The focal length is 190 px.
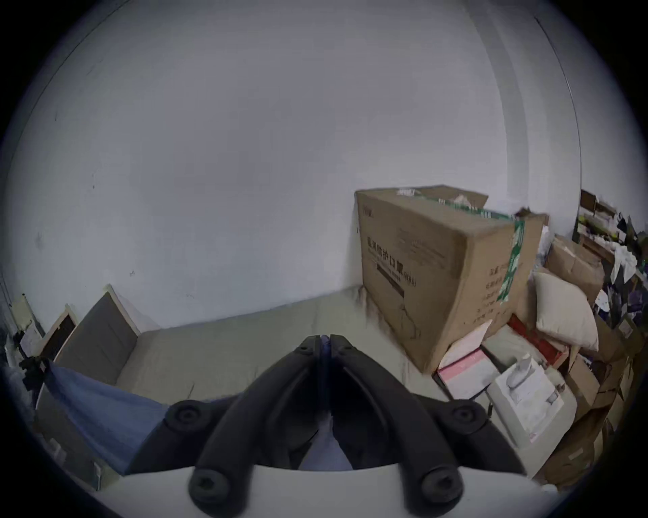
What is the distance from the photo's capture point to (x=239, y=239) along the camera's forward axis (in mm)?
795

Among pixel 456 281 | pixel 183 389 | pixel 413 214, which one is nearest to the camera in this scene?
pixel 456 281

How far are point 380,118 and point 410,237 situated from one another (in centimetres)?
59.3

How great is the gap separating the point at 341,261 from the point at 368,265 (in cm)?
13.9

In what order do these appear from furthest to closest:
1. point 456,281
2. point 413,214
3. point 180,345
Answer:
point 180,345 > point 413,214 > point 456,281

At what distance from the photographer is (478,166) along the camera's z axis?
868 mm

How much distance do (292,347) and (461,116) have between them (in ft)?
4.871

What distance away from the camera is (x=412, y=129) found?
72.1 centimetres

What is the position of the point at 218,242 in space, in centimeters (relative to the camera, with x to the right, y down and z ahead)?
(-47.3, -7.4, 77.4)

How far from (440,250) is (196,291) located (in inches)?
41.09

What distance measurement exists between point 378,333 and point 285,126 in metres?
0.914

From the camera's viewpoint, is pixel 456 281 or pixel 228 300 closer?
pixel 456 281

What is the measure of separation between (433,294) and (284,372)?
48.2 cm

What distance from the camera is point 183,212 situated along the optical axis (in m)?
0.678

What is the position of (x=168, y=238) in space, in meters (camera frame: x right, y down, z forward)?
(-0.725, -0.097, 0.699)

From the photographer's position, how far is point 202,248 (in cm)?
76.4

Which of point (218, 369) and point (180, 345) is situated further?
point (180, 345)

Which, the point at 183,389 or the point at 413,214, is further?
the point at 183,389

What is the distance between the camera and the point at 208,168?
24.92 inches

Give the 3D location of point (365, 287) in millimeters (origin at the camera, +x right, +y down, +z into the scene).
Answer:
(223, 151, 1010)

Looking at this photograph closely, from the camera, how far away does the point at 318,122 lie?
25.66 inches

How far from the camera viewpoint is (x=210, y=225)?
734mm

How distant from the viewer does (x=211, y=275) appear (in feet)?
2.707
